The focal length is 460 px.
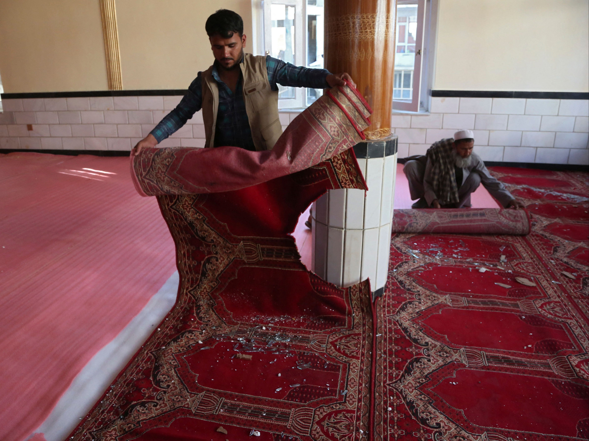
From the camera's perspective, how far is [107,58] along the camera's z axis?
6.10 meters

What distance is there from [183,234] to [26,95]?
5.62 m

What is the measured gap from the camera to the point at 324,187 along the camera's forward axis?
2.05m

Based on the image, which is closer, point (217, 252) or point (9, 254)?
point (217, 252)

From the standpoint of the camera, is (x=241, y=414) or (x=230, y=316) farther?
(x=230, y=316)

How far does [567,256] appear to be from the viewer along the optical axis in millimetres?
3094

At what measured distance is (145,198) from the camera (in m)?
4.37

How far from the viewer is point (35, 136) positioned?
6668 millimetres

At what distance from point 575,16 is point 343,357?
203 inches

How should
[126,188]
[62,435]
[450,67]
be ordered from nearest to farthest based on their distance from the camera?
[62,435], [126,188], [450,67]

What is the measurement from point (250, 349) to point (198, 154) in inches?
35.2

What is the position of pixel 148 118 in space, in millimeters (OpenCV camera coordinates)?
(-1986, -1383, 6227)

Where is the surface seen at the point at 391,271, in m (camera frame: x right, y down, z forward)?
(0.61, 0.32, 2.88)

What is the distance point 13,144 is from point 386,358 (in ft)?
22.5

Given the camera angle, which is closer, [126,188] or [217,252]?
[217,252]

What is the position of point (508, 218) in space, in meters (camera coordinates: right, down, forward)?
(1.62, -0.01, 3.46)

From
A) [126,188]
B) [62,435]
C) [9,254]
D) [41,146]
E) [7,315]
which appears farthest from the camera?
[41,146]

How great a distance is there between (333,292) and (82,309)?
1.30m

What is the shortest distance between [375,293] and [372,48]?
1262mm

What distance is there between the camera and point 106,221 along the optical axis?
144 inches

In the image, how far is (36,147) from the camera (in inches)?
265

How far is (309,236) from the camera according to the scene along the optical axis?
3.50 m

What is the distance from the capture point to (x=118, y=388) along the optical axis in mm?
1812
